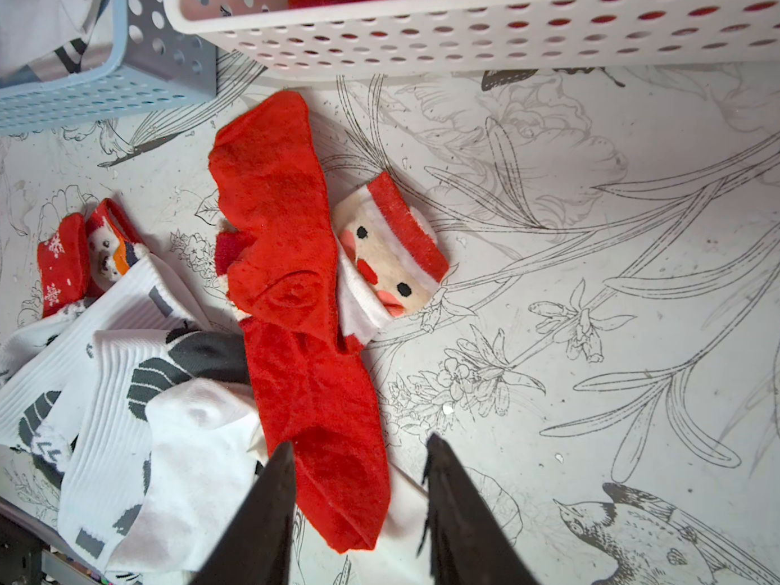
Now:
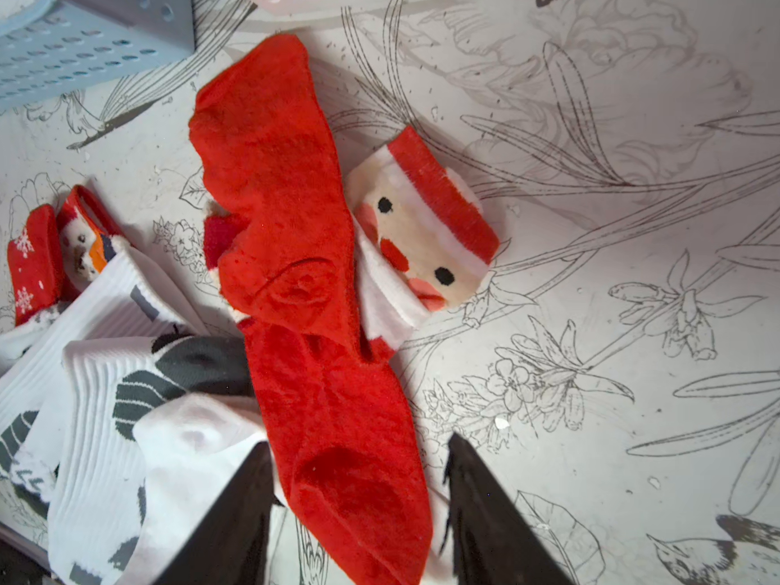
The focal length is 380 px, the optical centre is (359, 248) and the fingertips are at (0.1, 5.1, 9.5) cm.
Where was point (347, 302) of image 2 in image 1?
[329, 307]
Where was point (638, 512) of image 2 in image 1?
[547, 481]
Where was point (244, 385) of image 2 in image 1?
[242, 374]
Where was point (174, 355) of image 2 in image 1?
[184, 346]
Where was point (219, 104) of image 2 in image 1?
[235, 143]
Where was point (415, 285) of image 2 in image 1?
[382, 295]
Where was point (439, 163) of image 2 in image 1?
[406, 202]
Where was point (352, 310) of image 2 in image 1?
[333, 313]
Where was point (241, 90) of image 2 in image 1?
[253, 133]
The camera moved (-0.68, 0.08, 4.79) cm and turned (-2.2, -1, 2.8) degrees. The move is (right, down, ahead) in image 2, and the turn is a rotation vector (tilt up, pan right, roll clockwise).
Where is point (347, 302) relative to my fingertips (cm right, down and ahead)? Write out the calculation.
Same point in image 1: (329, 307)
Lens distortion: small, but non-square pixels can throw off triangulation
Depth ≈ 16.7 cm
Right of the camera ≈ -0.6 cm
Down from the camera ≈ 2.2 cm
Offset = (right, down, depth) - fingertips = (-0.6, 2.2, 16.7) - (0.1, 5.1, 9.5) = (-0.7, -2.9, 7.2) cm
If I closed now, would that point be between the fingertips? no
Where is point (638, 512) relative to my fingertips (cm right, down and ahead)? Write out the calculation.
Same point in image 1: (547, 481)
Lens distortion: small
Without the rotation = (547, 481) rotated by (2.2, 1, -2.8) degrees = (562, 454)
Parallax in x = 562 - 638 = -76 px
Pixels from centre = 562 - 359 = 203 px
Depth = (focal length * move right - pixels from centre * move ahead) / parallax = (380 * (-0.68) - 203 * 4.79) / (-76) = (-258.4 - 972.37) / (-76) = -1230.77 / (-76) = 16.2 cm
Right of the camera ≈ 11.9 cm
Down from the camera ≈ 10.6 cm
Offset = (right, down, depth) - fingertips = (11.9, 10.6, 16.2) - (0.1, 5.1, 9.5) = (11.8, 5.5, 6.7) cm
If I closed now, would that point be between the fingertips? no
